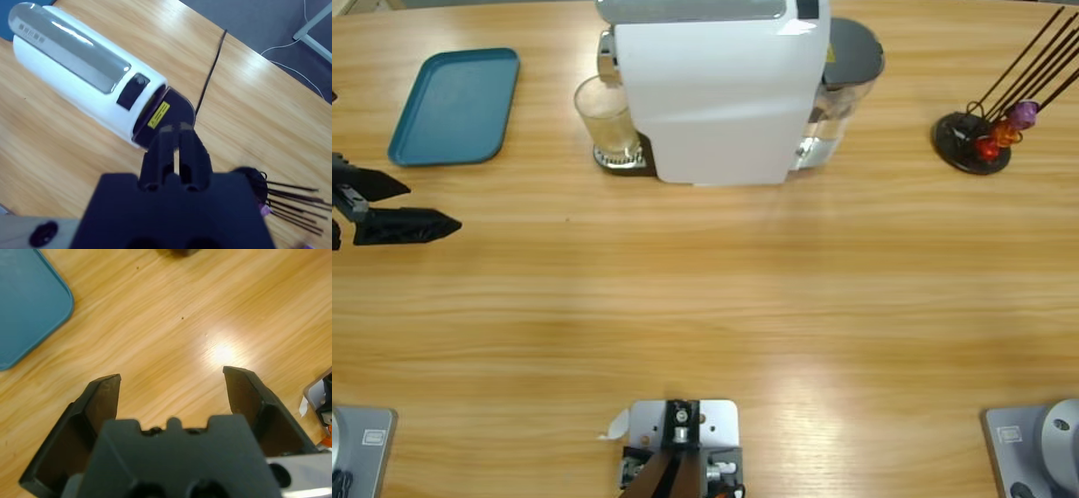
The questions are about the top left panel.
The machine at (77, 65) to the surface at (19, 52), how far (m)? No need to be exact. It's about 0.09 metres.
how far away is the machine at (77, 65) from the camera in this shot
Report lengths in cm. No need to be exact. About 21 centimetres.
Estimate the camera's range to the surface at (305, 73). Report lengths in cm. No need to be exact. Somewhere near 136 centimetres.
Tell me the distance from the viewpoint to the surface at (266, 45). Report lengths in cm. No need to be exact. Depth: 138 centimetres.
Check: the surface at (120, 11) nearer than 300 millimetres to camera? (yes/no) no
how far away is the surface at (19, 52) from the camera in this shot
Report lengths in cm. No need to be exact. The depth is 22 centimetres.
